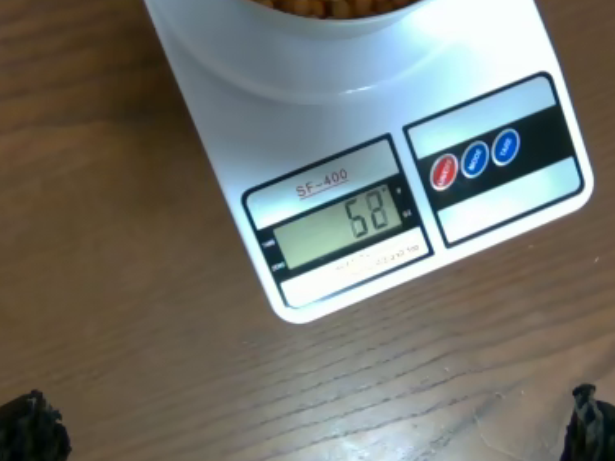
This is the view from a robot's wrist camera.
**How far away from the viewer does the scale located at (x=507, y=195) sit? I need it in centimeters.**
22.8

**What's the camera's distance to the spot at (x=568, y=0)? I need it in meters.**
0.246

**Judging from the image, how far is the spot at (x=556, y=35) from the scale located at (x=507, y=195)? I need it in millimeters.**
83

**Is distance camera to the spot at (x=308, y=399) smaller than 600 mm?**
yes

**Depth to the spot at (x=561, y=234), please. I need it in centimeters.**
24.4

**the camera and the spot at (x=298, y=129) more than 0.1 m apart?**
yes

